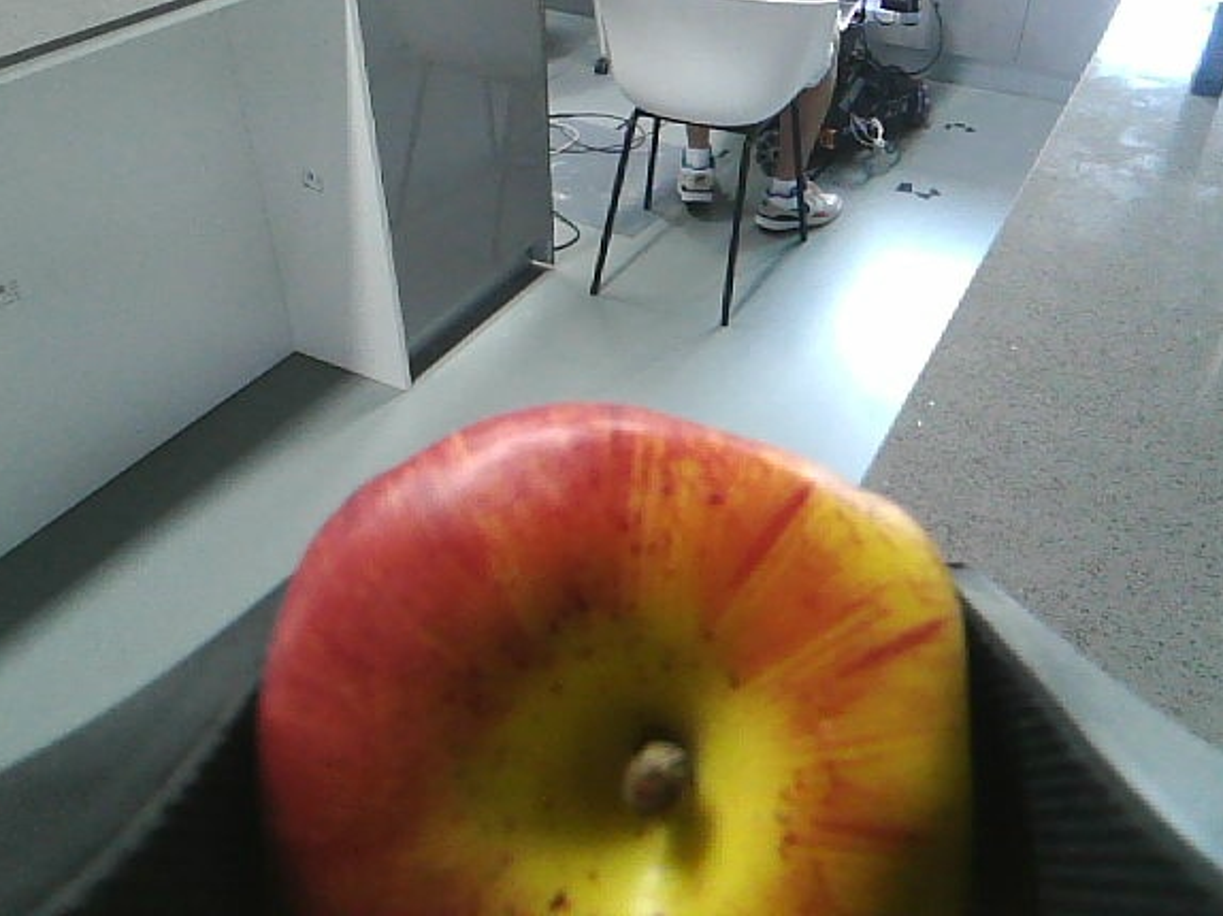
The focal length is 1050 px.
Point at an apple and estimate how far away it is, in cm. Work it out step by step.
Location: (608, 661)
Edges: (267, 659), (964, 659)
Size in the image = 964 − 267 = 697 px
Physical size ≈ 6.0 cm
Distance from the camera = focal length × physical size ÷ size in the image = 1050 × 6.0 ÷ 697 = 9.0 cm
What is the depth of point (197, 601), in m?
1.80
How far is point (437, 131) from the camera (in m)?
2.16
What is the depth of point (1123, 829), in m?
0.07
